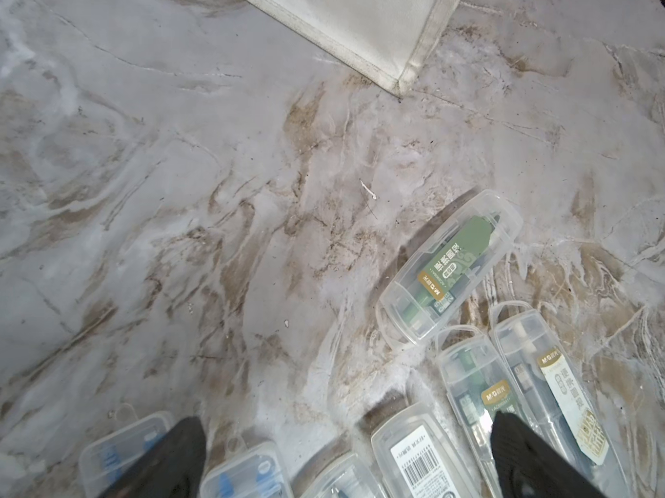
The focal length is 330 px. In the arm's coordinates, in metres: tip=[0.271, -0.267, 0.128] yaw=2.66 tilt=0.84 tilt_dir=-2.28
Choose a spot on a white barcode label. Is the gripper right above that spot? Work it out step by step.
White barcode label: at (439, 491)
Going straight down, the gripper lands at: (307, 401)
Error right in the image: about 0.077 m
Error up in the image: about -0.046 m
Image right, in the arm's axes = (cos(yaw), sin(yaw)) = (cos(2.66), sin(2.66)) = (-0.886, 0.463)
Image up, in the arm's axes = (-sin(yaw), cos(yaw)) = (-0.463, -0.886)
Move = error right * image right + error up * image up = 0.077 * (-0.886, 0.463) + (-0.046) * (-0.463, -0.886) = (-0.047, 0.076) m
Goal = tip + move = (0.271, -0.267) + (-0.047, 0.076) = (0.224, -0.191) m
Length of the move = sqrt((-0.047)^2 + 0.076^2) = 0.089 m
Lined up (within 0.02 m)? 0.089 >= 0.02, so no
